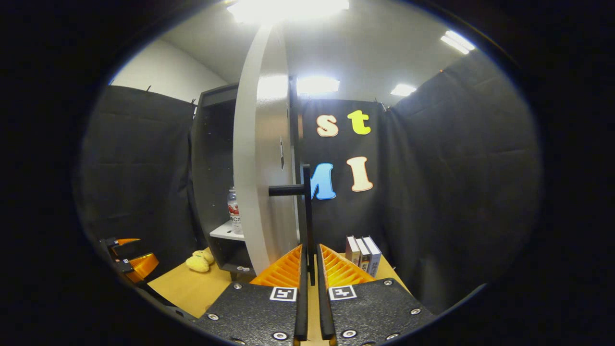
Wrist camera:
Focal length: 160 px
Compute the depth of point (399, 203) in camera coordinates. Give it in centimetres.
Seen from the camera, point (399, 203) lies at a depth of 99.9cm.
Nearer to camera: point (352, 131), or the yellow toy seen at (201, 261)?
Looking at point (352, 131) and the yellow toy seen at (201, 261), the camera sits closer to the yellow toy seen at (201, 261).
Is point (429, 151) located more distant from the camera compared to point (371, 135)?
no
